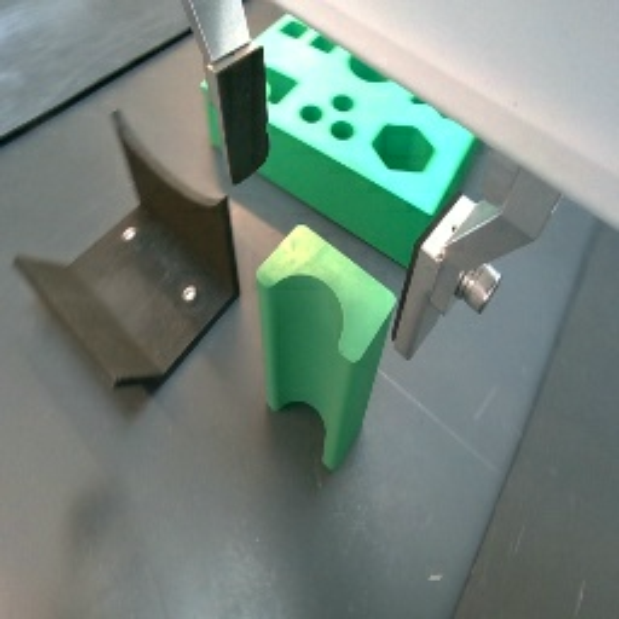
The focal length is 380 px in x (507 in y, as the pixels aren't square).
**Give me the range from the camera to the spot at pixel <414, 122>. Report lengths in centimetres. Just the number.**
32.6

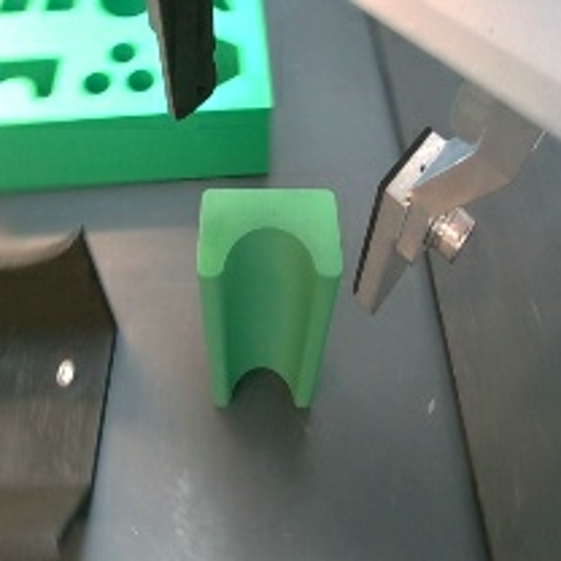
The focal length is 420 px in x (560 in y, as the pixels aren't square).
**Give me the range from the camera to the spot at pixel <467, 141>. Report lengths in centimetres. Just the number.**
9.4

